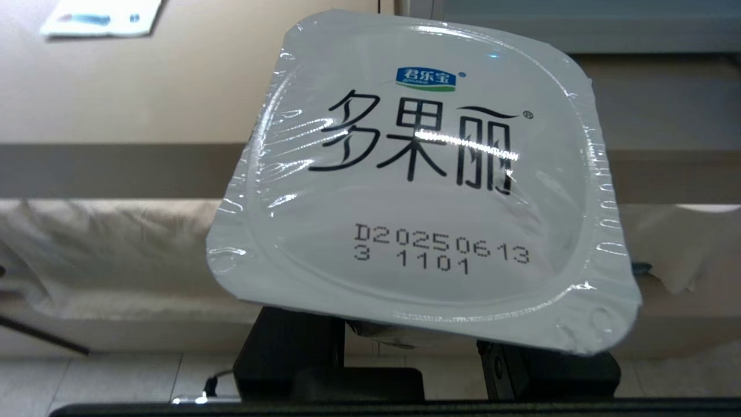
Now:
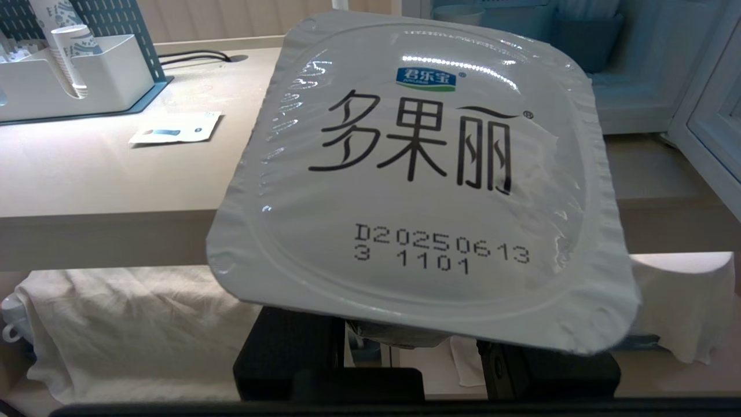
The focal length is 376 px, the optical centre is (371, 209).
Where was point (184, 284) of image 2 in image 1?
[152, 201]
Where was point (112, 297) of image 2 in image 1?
[73, 213]
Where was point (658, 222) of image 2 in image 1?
[708, 176]
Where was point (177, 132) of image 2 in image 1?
[106, 20]
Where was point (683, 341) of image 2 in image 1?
[676, 273]
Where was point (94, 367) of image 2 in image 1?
[70, 279]
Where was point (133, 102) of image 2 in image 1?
out of view
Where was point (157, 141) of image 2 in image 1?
[80, 32]
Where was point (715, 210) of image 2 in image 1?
out of view
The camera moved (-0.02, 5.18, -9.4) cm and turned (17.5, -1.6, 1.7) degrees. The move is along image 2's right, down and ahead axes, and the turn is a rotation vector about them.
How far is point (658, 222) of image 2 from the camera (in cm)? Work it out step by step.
In image 1: (708, 176)
Lens distortion: small
Without the rotation = (708, 176) rotated by (-17.5, 1.6, -1.7) degrees = (734, 282)
Parallax in x = 734 - 658 = 76 px
Pixels from centre = 734 - 371 = 363 px
Depth = (focal length * move right - pixels from centre * move ahead) / parallax = (376 * (-0.02) - 363 * (-9.4)) / 76 = (-7.52 - (-3412.2)) / 76 = 3404.68 / 76 = 44.8 cm
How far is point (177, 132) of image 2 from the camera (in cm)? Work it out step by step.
In image 1: (106, 20)
Lens distortion: small
Without the rotation = (106, 20) rotated by (-17.5, 1.6, -1.7) degrees = (141, 157)
Parallax in x = 141 - 177 = -36 px
Pixels from centre = 141 - 371 = -230 px
Depth = (focal length * move right - pixels from centre * move ahead) / parallax = (376 * (-0.02) - (-230) * (-9.4)) / (-36) = (-7.52 - 2162) / (-36) = -2169.52 / (-36) = 60.3 cm
